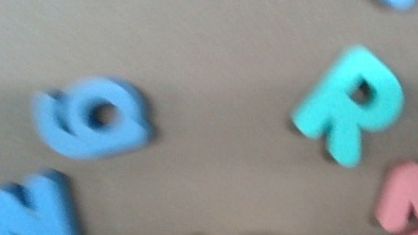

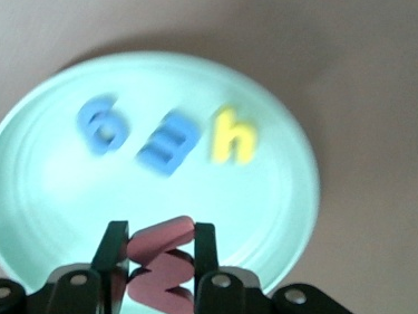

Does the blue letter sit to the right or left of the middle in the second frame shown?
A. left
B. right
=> A
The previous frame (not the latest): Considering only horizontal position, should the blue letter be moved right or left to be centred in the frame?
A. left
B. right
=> A
